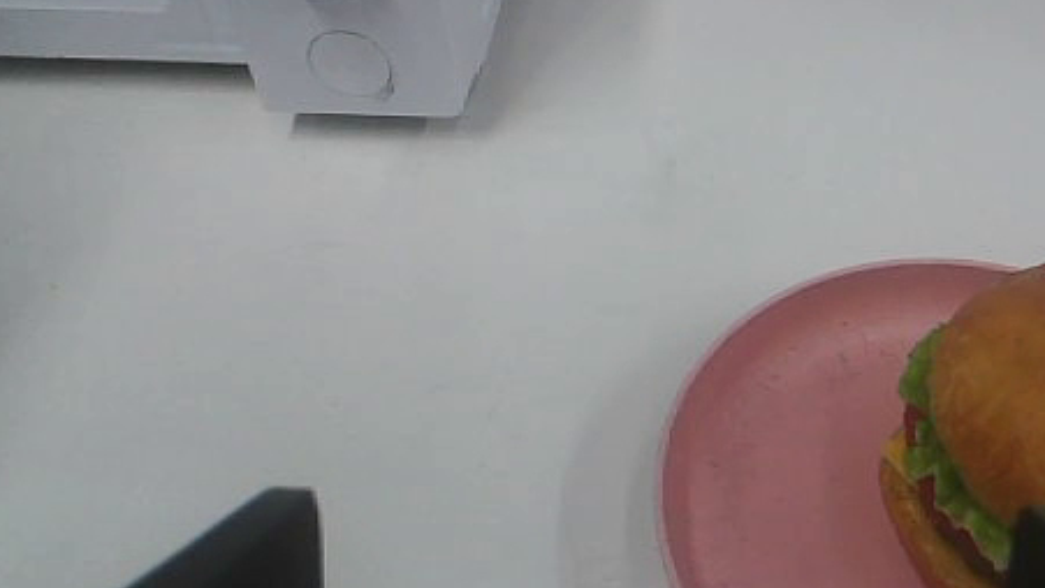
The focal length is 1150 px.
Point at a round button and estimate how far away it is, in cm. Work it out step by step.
Position in the image: (348, 63)
Edges: (309, 63), (390, 63)
Apparent size = 390 - 309 = 81 px
Physical size ≈ 3.5 cm
Distance from the camera = focal length * physical size / apparent size = 1150 * 3.5 / 81 = 49.7 cm
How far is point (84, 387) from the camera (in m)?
0.454
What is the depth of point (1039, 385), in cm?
30.2
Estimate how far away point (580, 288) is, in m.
0.478
